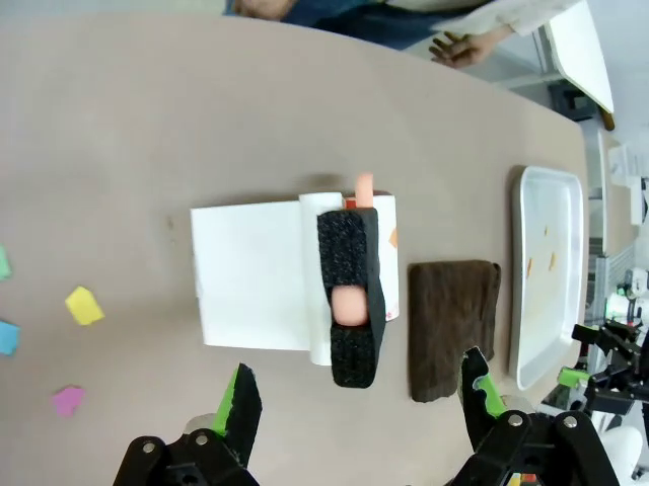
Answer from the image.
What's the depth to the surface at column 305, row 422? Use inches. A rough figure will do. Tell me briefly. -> The depth is 13 in.
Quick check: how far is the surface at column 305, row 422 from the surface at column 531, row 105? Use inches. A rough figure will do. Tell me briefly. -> That's roughly 24 in.
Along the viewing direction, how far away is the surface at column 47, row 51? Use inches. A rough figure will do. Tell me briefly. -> Depth: 7 in.
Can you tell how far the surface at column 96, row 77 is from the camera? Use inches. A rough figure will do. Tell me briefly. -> I'd estimate 8 in.
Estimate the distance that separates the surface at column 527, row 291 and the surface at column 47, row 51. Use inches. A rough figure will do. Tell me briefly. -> Roughly 27 in.
